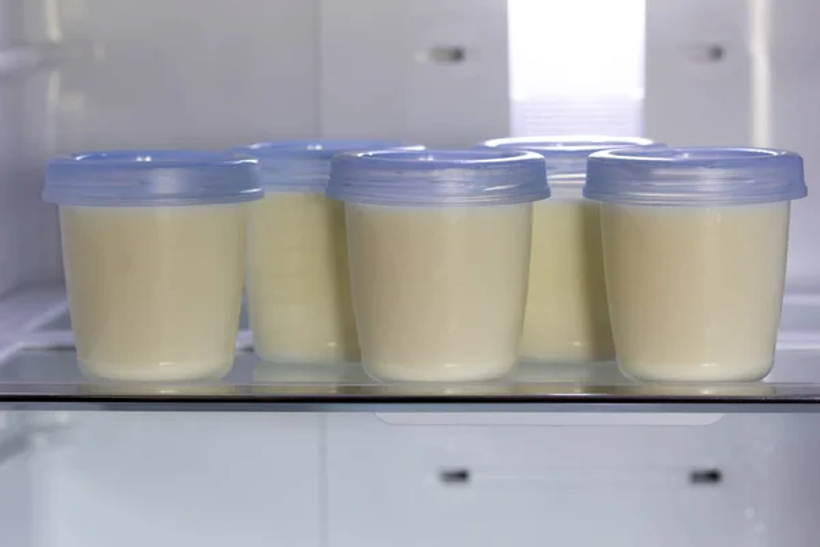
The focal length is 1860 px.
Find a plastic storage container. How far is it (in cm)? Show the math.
Location: (696, 257)
Opposite edges: (693, 148), (696, 380)
Apparent span = √((696 − 693)² + (380 − 148)²) = 232 px
Actual span ≈ 8.6 cm
Distance = focal length × actual span / apparent span = 1860 × 8.6 / 232 = 68.9 cm
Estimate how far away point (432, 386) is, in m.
0.69
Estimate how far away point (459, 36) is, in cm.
89.0
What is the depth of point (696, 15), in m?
0.88
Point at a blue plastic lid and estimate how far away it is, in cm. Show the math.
Location: (696, 177)
Opposite edges: (586, 177), (802, 177)
Apparent span = 802 − 586 = 216 px
Actual span ≈ 8.0 cm
Distance = focal length × actual span / apparent span = 1860 × 8.0 / 216 = 68.9 cm
